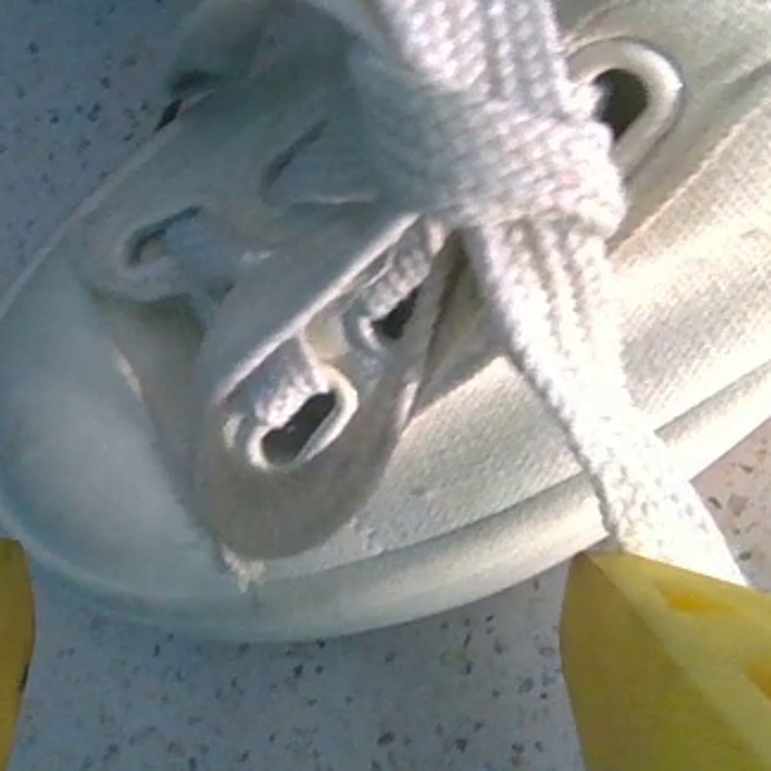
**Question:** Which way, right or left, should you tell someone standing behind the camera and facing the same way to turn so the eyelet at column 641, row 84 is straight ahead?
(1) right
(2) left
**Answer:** (1) right

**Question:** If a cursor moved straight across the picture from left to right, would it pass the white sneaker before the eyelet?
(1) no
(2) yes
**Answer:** (2) yes

